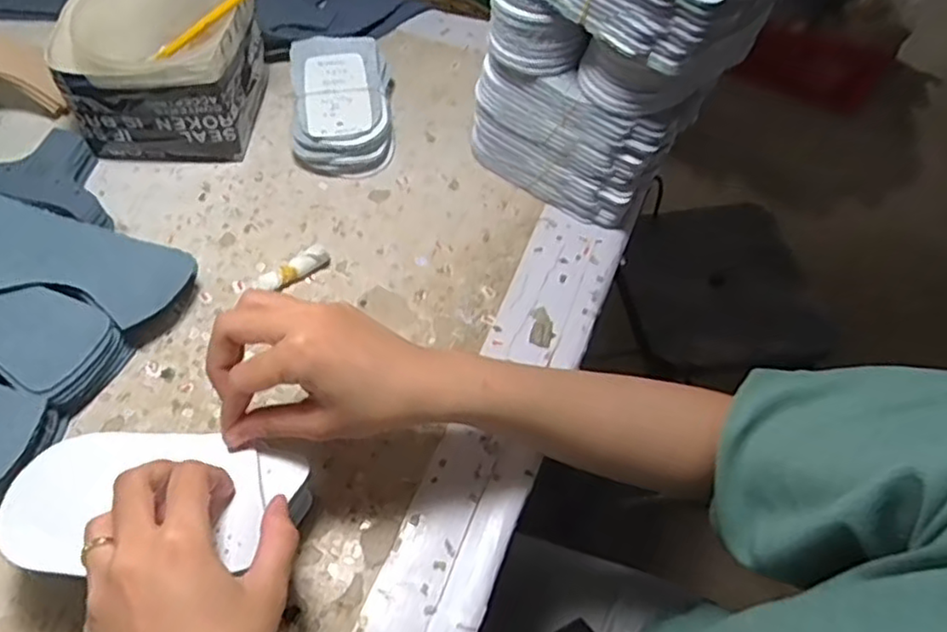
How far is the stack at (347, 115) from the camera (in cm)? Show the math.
Endpoints: (341, 37), (341, 176)
True span ≈ 12.0 cm
Span in pixels = 176 - 37 = 139 px
Focal length ≈ 680 px
Depth = focal length × true span / span in pixels = 680 × 12.0 / 139 = 58.7 cm
